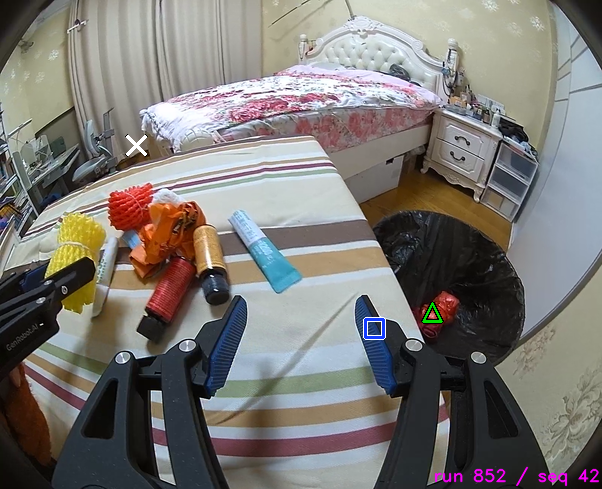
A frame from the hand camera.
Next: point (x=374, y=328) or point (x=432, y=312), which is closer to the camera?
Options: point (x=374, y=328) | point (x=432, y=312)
point (x=374, y=328)
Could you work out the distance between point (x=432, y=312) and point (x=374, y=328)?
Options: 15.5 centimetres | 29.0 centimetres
29.0 centimetres
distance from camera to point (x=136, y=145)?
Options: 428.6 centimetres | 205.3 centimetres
205.3 centimetres
